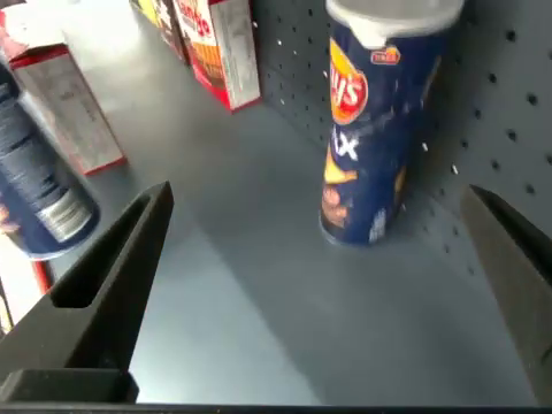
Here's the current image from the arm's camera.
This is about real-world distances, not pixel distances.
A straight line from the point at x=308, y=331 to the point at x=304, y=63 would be 25.3 cm long.
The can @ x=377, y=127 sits 23.8 cm from the camera.
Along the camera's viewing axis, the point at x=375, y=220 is 32.1 cm out.
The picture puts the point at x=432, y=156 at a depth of 29.0 cm.
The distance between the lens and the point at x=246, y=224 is 37.4 cm.
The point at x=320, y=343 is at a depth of 29.9 cm.
